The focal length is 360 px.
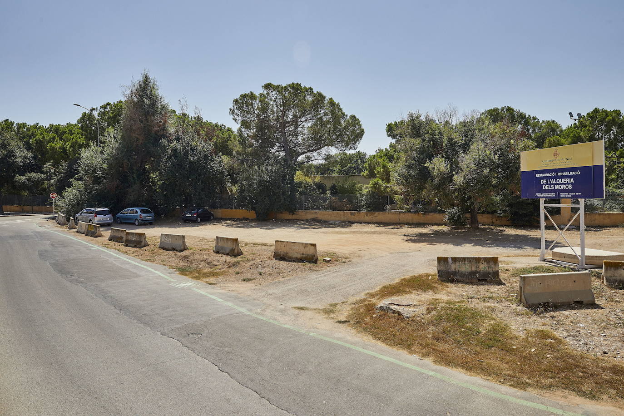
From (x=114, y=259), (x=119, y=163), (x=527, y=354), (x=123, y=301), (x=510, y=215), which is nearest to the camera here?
(x=527, y=354)

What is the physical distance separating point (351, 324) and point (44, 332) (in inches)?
217

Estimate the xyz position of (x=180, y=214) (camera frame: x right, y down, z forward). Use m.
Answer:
(-13.51, 0.68, 36.81)

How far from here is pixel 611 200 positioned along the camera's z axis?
2322cm

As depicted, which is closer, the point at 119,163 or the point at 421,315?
the point at 421,315

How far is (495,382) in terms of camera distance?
4.61m

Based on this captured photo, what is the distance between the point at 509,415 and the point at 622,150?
1953 inches

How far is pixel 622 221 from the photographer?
22.2m

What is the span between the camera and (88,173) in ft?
118

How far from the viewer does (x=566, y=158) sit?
10328 millimetres

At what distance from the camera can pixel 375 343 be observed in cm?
600

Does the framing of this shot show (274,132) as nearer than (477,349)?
No

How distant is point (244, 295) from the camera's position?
9.02 meters

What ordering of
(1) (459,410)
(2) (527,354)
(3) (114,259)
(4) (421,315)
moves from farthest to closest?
(3) (114,259)
(4) (421,315)
(2) (527,354)
(1) (459,410)

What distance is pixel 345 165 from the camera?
4575 centimetres

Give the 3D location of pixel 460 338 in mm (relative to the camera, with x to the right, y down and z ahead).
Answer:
(2495, 2182, 5988)

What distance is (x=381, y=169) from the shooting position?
1266 inches

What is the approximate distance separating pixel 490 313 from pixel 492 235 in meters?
14.4

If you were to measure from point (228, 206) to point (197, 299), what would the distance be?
2790 cm

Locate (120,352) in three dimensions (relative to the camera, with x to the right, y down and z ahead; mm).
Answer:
(-2931, 2202, 5453)

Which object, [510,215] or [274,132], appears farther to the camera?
[274,132]

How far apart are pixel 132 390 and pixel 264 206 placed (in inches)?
1080

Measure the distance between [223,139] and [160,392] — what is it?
46268 mm
